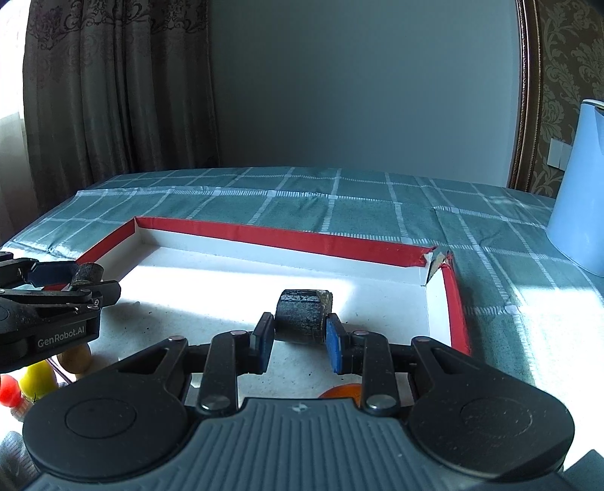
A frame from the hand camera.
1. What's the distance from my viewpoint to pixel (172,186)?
~17.3 inches
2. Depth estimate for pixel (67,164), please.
~26.4 inches
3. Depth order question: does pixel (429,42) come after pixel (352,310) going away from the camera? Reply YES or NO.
YES
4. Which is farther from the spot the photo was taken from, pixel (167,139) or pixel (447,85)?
Pixel (167,139)
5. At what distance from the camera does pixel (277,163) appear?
~45.6 inches
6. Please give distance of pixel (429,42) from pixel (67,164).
~49.7 inches
